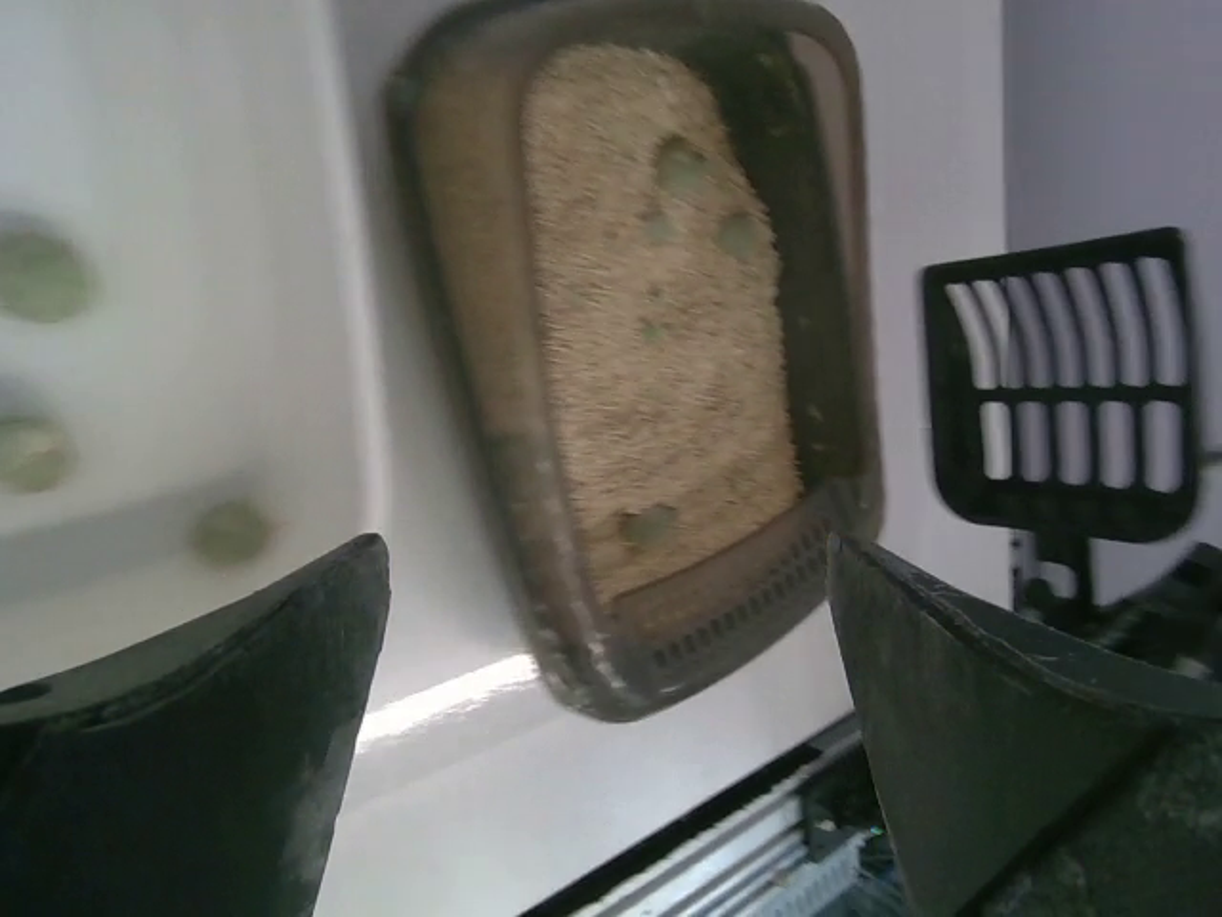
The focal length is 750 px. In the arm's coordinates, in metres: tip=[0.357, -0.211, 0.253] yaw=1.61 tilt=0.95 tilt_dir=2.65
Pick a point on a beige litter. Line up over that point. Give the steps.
Beige litter: at (655, 258)
Going straight down, the gripper lands at: (316, 464)
Offset right in the image ≈ 0.190 m
Offset up in the image ≈ 0.108 m
Image right, in the arm's axes = (cos(yaw), sin(yaw)) = (cos(1.61), sin(1.61)) = (-0.039, 0.999)
Image up, in the arm's axes = (-sin(yaw), cos(yaw)) = (-0.999, -0.039)
Move = offset right · image right + offset up · image up = 0.190 · (-0.039, 0.999) + 0.108 · (-0.999, -0.039) = (-0.115, 0.186) m
New position = tip + move = (0.357, -0.211) + (-0.115, 0.186) = (0.242, -0.025) m
Length of the move = √((-0.115)² + 0.186²) = 0.219 m
Lined up already (within 0.02 m)? 0.219 ≥ 0.02, so no
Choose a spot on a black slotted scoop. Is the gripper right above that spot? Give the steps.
Black slotted scoop: at (1062, 362)
Going straight down, the gripper lands at: (316, 464)
Offset right in the image ≈ 0.227 m
Offset up in the image ≈ 0.042 m
Image right, in the arm's axes = (cos(yaw), sin(yaw)) = (cos(1.61), sin(1.61)) = (-0.039, 0.999)
Image up, in the arm's axes = (-sin(yaw), cos(yaw)) = (-0.999, -0.039)
Move = offset right · image right + offset up · image up = 0.227 · (-0.039, 0.999) + 0.042 · (-0.999, -0.039) = (-0.051, 0.225) m
New position = tip + move = (0.357, -0.211) + (-0.051, 0.225) = (0.306, 0.014) m
Length of the move = √((-0.051)² + 0.225²) = 0.231 m
Lined up (within 0.02 m)? 0.231 ≥ 0.02, so no
